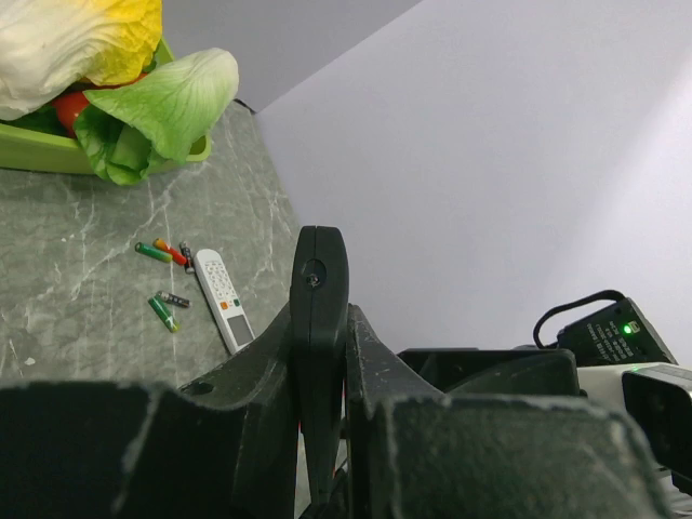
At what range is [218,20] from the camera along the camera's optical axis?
69.0 centimetres

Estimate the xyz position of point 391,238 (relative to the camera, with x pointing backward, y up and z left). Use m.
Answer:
(-0.860, 0.048, -0.096)

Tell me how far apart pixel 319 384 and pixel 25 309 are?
0.34 meters

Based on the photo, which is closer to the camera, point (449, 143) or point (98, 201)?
point (98, 201)

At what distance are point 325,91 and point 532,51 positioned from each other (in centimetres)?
41.1

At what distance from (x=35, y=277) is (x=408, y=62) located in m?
0.76

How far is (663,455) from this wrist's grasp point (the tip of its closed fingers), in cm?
18.0

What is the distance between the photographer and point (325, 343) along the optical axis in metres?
0.09

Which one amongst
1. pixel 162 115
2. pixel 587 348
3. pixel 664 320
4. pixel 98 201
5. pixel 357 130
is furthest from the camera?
pixel 357 130

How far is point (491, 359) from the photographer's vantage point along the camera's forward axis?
0.23m

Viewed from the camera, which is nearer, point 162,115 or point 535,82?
point 162,115

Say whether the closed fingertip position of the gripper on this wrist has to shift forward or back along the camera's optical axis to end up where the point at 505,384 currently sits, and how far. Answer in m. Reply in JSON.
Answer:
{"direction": "forward", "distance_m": 0.059}

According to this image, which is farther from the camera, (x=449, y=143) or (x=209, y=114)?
(x=449, y=143)

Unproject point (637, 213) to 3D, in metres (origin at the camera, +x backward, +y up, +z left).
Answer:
(-0.710, 0.083, -0.496)

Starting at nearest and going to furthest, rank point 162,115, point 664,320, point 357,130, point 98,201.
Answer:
point 162,115
point 98,201
point 664,320
point 357,130

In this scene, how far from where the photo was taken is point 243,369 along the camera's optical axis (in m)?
0.09

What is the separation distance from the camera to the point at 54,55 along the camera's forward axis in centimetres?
28.6

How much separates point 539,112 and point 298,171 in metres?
0.49

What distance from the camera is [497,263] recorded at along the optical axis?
0.79 meters

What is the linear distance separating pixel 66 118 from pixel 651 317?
0.85 m

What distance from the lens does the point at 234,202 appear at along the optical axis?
69.4 cm

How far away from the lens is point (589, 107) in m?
0.73

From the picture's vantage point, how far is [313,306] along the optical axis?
0.312 ft

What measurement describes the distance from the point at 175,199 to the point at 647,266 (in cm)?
75.5

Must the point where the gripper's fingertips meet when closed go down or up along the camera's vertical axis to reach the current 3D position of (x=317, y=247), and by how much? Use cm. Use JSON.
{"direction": "up", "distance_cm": 2.1}

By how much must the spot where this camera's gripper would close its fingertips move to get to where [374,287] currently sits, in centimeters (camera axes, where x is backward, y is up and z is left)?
(-72.5, -3.3, -6.8)

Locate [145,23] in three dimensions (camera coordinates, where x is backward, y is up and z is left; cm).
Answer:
(-38.3, 21.9, 18.2)
